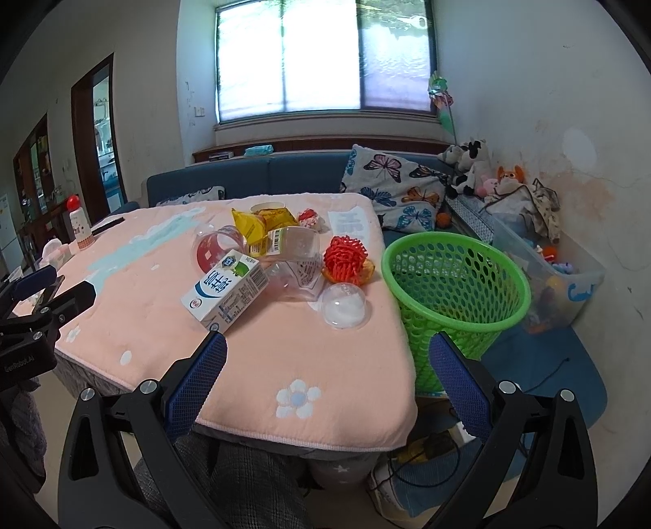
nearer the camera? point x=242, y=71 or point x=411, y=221 point x=411, y=221
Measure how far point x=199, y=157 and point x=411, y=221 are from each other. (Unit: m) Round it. 1.6 meters
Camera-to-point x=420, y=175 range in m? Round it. 1.3 meters
